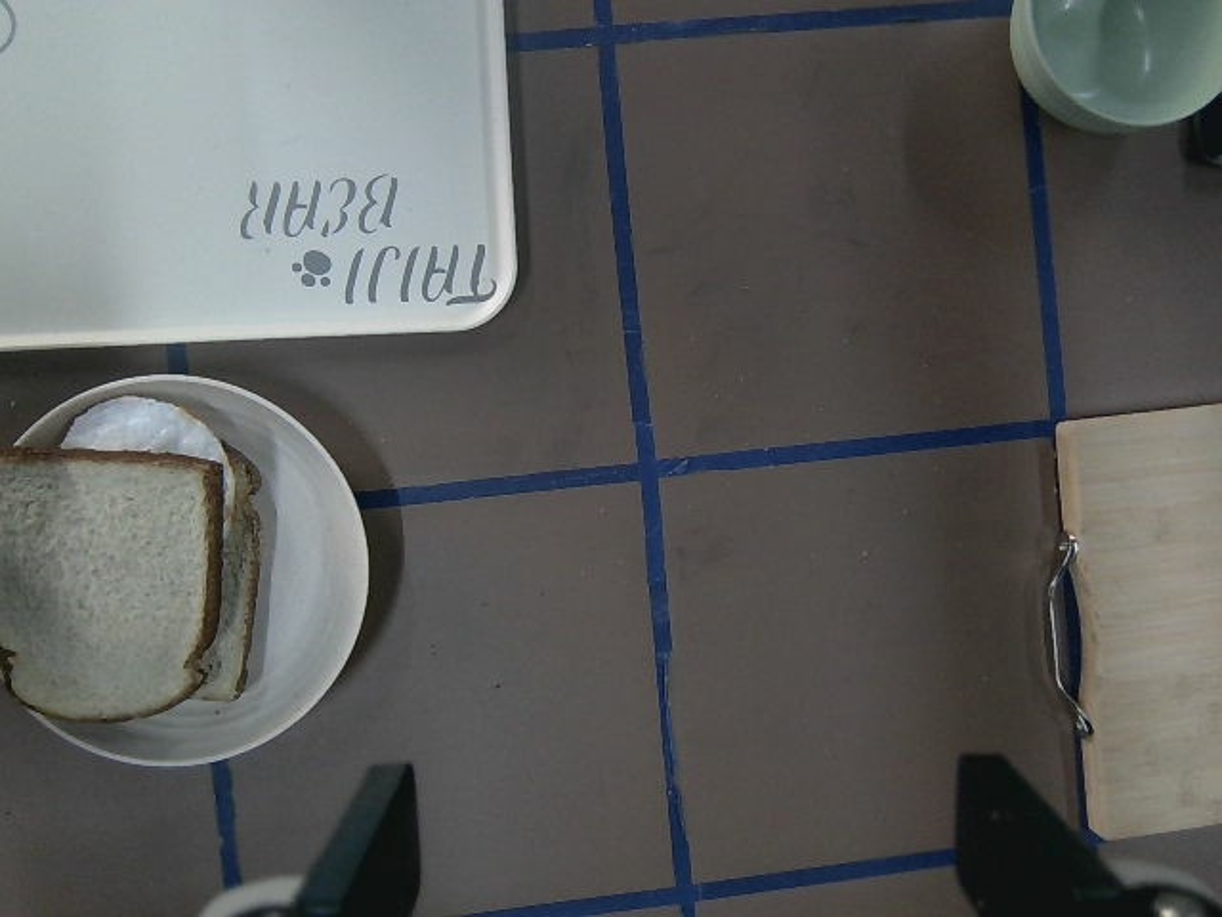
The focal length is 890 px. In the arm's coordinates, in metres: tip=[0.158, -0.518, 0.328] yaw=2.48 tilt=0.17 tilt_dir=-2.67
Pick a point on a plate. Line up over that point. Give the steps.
Plate: pixel (316, 553)
Spot straight below the gripper: (597, 588)
Gap right in the image ≈ -0.150 m
Gap up in the image ≈ 0.024 m
Image right, in the arm's axes = (cos(yaw), sin(yaw)) = (cos(2.48), sin(2.48)) = (-0.789, 0.614)
Image up, in the arm's axes = (-sin(yaw), cos(yaw)) = (-0.614, -0.789)
Move = gap right * image right + gap up * image up = -0.150 * (-0.789, 0.614) + 0.024 * (-0.614, -0.789) = (0.104, -0.111) m
New position = tip + move = (0.158, -0.518) + (0.104, -0.111) = (0.262, -0.629) m
Distance to move = sqrt(0.104^2 + (-0.111)^2) = 0.152 m
Lined up to begin with (within 0.02 m)? 0.152 >= 0.02, so no
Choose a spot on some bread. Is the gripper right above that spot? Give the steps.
Bread: pixel (107, 533)
Spot straight below the gripper: (597, 588)
Gap right in the image ≈ -0.240 m
Gap up in the image ≈ 0.038 m
Image right, in the arm's axes = (cos(yaw), sin(yaw)) = (cos(2.48), sin(2.48)) = (-0.789, 0.614)
Image up, in the arm's axes = (-sin(yaw), cos(yaw)) = (-0.614, -0.789)
Move = gap right * image right + gap up * image up = -0.240 * (-0.789, 0.614) + 0.038 * (-0.614, -0.789) = (0.166, -0.177) m
New position = tip + move = (0.158, -0.518) + (0.166, -0.177) = (0.324, -0.695) m
Distance to move = sqrt(0.166^2 + (-0.177)^2) = 0.243 m
Lined up (within 0.02 m)? 0.243 >= 0.02, so no
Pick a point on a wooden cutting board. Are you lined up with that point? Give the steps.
Wooden cutting board: pixel (1138, 472)
Spot straight below the gripper: (597, 588)
Gap right in the image ≈ 0.303 m
Gap up in the image ≈ 0.058 m
Image right, in the arm's axes = (cos(yaw), sin(yaw)) = (cos(2.48), sin(2.48)) = (-0.789, 0.614)
Image up, in the arm's axes = (-sin(yaw), cos(yaw)) = (-0.614, -0.789)
Move = gap right * image right + gap up * image up = 0.303 * (-0.789, 0.614) + 0.058 * (-0.614, -0.789) = (-0.275, 0.140) m
New position = tip + move = (0.158, -0.518) + (-0.275, 0.140) = (-0.117, -0.378) m
Distance to move = sqrt((-0.275)^2 + 0.140^2) = 0.309 m
Lined up (within 0.02 m)? 0.309 >= 0.02, so no
